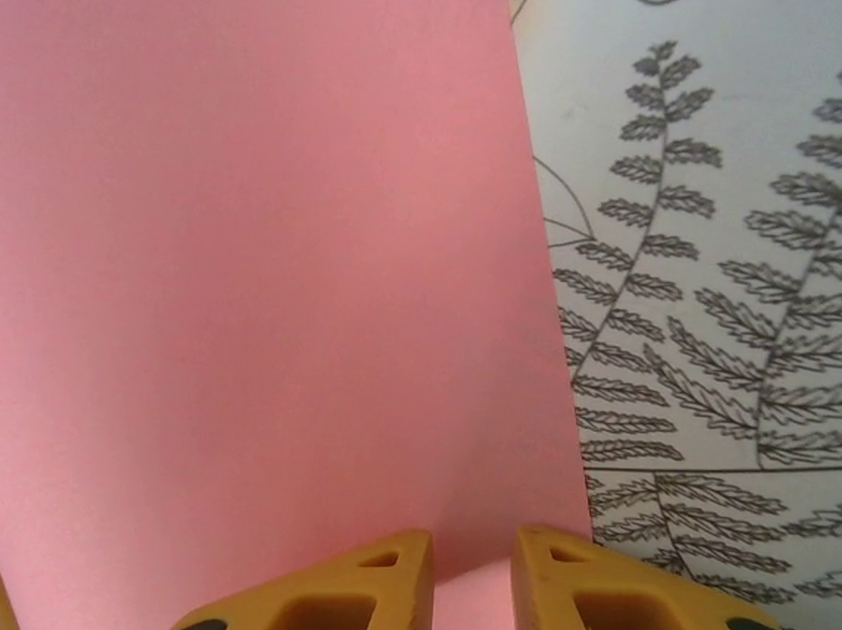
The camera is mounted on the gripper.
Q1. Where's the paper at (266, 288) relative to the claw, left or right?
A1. Left.

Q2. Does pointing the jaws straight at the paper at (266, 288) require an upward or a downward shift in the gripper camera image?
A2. Up.

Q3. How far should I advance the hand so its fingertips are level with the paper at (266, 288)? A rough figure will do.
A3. 11 mm.

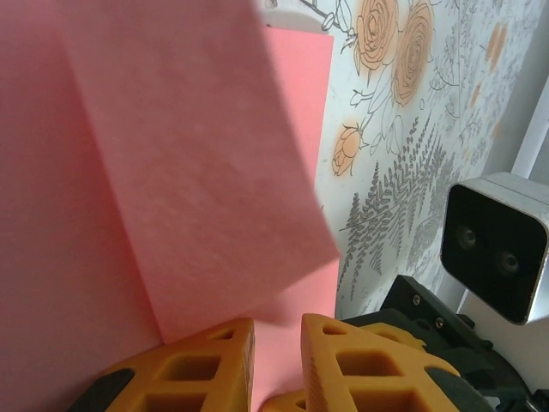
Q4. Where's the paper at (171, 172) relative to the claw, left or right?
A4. Left.

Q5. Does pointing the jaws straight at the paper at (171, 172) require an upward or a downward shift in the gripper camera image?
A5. Up.

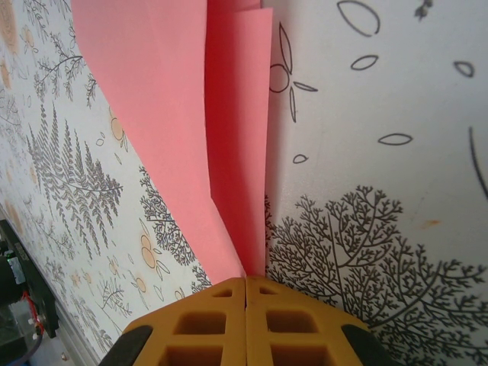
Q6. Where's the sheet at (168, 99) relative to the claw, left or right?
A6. Left.

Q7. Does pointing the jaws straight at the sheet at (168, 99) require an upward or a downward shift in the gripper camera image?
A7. Up.

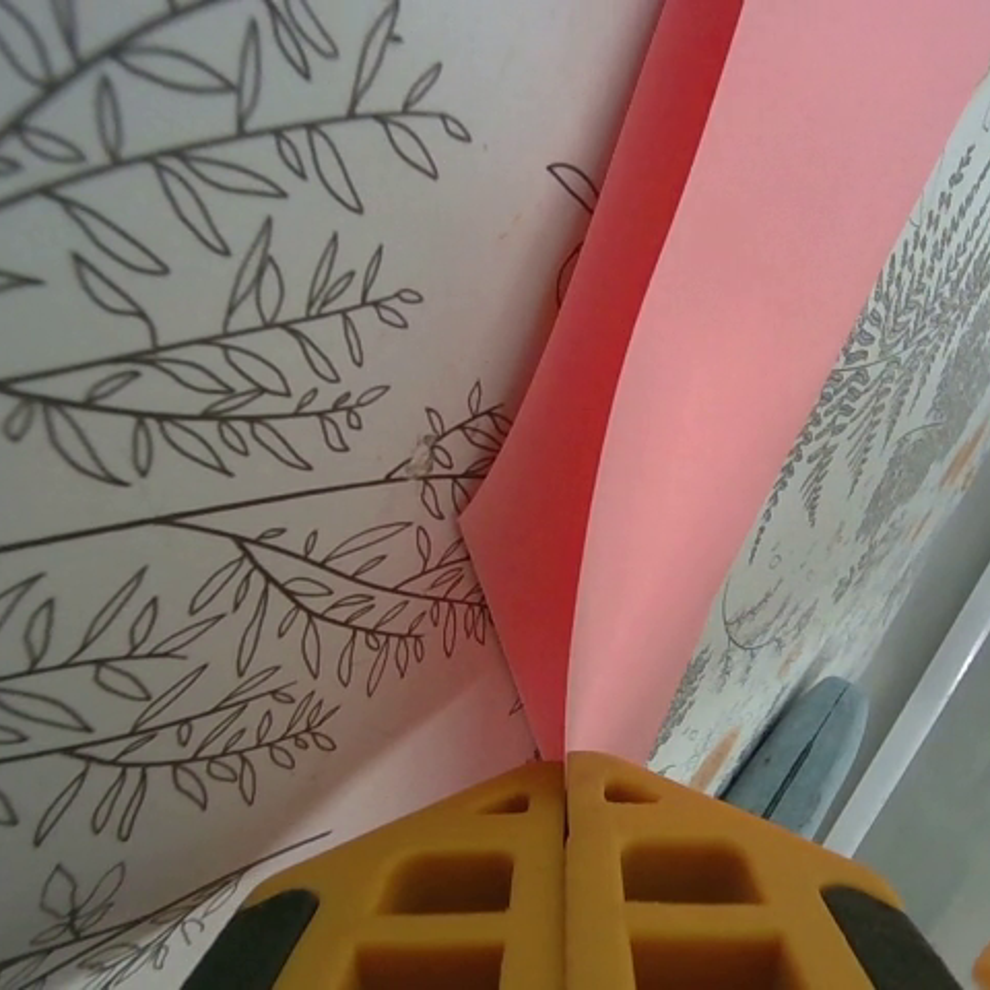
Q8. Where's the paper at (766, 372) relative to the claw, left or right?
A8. Right.

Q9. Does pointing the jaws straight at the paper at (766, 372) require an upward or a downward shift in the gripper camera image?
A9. Up.

